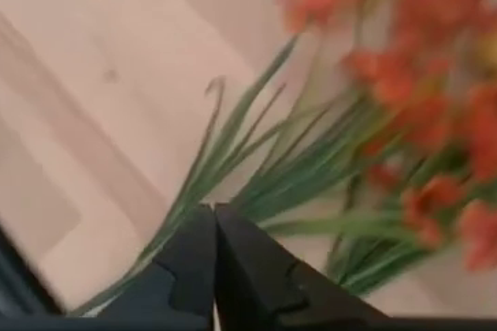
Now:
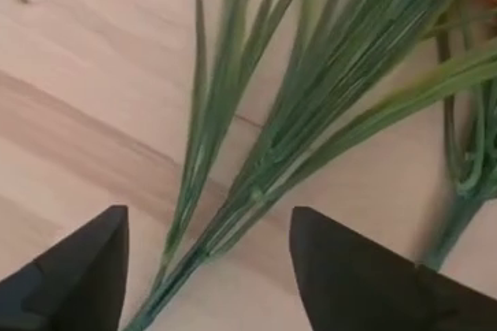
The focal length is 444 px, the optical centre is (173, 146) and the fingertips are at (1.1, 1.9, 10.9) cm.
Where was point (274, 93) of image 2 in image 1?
[238, 189]
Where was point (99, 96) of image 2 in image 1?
[135, 147]
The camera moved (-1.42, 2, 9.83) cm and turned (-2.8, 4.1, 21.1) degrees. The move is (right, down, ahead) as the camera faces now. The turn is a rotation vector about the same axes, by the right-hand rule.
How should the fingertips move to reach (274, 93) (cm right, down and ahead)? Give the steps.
Match in image 1: (238, 189)
Lens distortion: small
Without the rotation = (238, 189) rotated by (2.8, -4.1, -21.1) degrees = (213, 147)
Parallax in x = 213 − 274 = -61 px
Pixels from centre = 213 − 173 = 40 px
Depth = (focal length × move right − pixels from centre × move ahead) / parallax = (444 × (-1.42) − 40 × 9.83) / (-61) = (-630.48 − 393.2) / (-61) = -1023.68 / (-61) = 16.8 cm
Right of the camera = (x − centre x) × depth / focal length = (274 − 173) × 16.8 / 444 = 3.8 cm
Down from the camera = (y − centre y) × depth / focal length = (93 − 146) × 16.8 / 444 = -2.0 cm
From the fingertips = (right, down, depth) − fingertips = (3.8, -2.0, 16.8) − (1.1, 1.9, 10.9) = (2.7, -3.9, 5.9) cm
Would closing now pinch that exact spot? no
